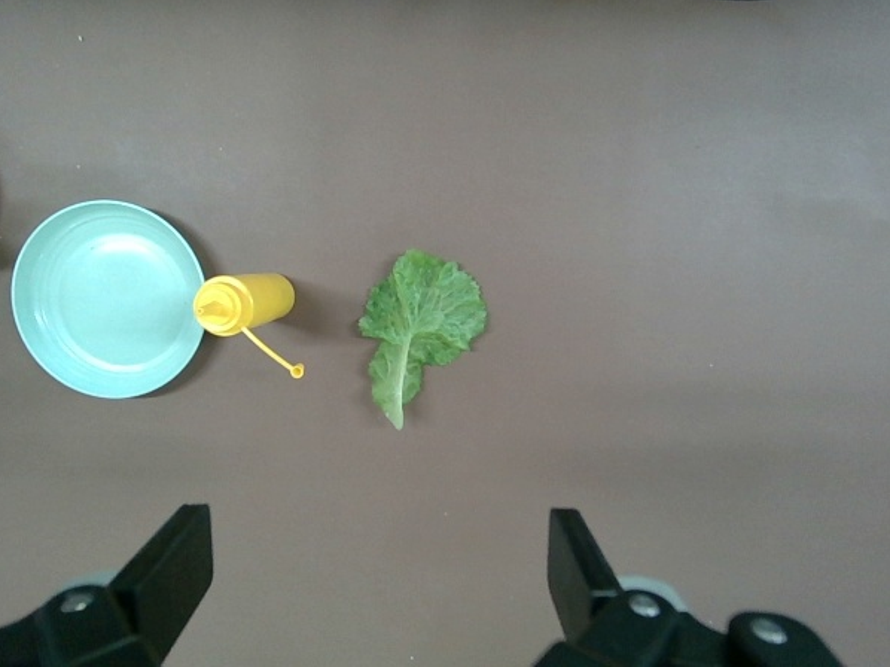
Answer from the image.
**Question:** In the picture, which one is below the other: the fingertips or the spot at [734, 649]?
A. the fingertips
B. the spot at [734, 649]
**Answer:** B. the spot at [734, 649]

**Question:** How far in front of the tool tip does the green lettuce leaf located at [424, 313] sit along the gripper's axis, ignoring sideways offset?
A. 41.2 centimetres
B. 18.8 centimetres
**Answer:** A. 41.2 centimetres

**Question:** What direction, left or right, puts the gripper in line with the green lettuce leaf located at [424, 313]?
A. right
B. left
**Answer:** A. right

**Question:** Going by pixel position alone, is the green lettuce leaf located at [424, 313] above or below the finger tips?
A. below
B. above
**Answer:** B. above

